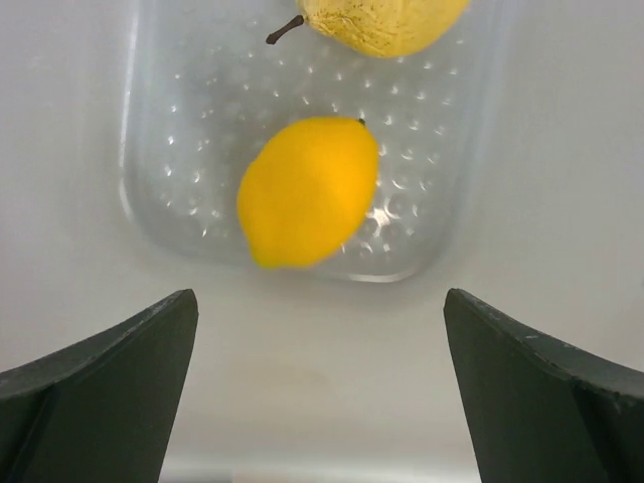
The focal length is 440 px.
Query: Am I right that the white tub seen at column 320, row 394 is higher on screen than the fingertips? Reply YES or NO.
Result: NO
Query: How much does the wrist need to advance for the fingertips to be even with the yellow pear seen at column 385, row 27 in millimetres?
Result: 126
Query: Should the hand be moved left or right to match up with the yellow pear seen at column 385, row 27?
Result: right
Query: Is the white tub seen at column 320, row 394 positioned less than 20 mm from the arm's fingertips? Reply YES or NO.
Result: NO
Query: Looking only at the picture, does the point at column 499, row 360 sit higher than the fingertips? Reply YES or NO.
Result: NO
